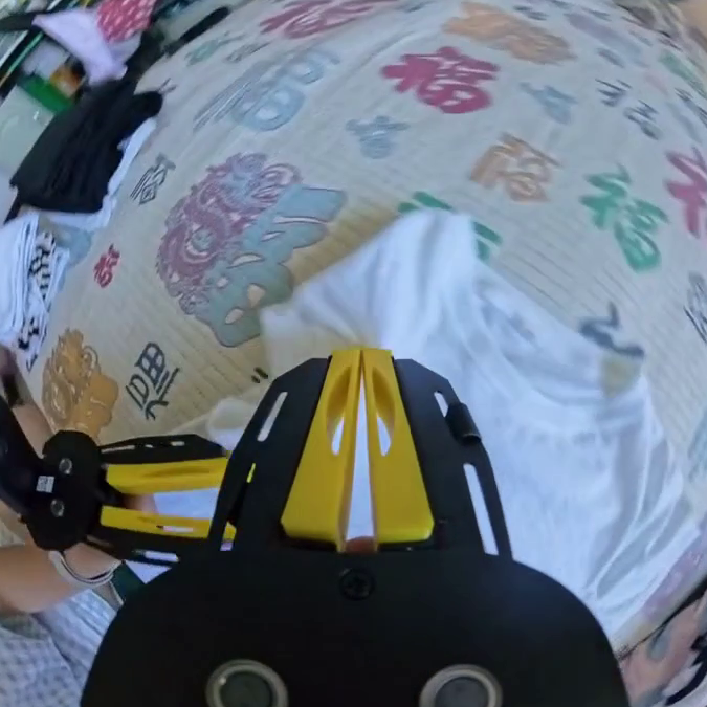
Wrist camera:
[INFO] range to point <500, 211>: 8 inches
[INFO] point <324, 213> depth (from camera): 9 inches
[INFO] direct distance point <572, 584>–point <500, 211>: 13 inches
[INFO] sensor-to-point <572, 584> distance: 6 inches
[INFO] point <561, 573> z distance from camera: 7 inches
